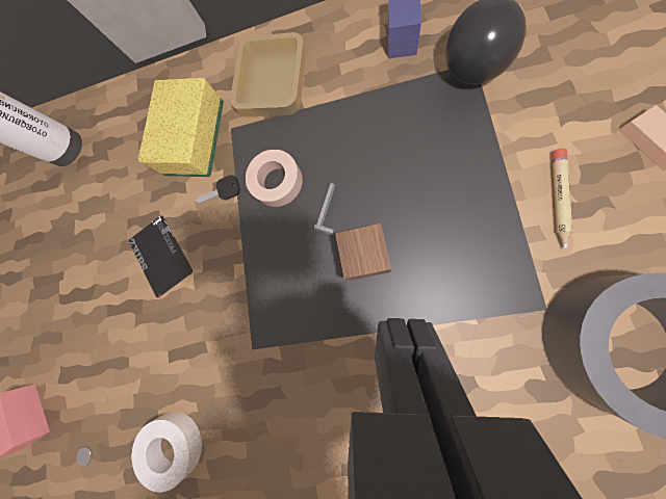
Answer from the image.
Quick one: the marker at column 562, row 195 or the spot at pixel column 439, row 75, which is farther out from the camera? The spot at pixel column 439, row 75.
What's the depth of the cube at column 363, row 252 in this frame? 23.9 cm.
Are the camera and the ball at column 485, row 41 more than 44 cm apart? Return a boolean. False
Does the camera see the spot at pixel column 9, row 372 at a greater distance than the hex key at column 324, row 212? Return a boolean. True
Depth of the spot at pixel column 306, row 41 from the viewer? 33.4 cm.
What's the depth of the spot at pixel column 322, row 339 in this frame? 27.5 cm.
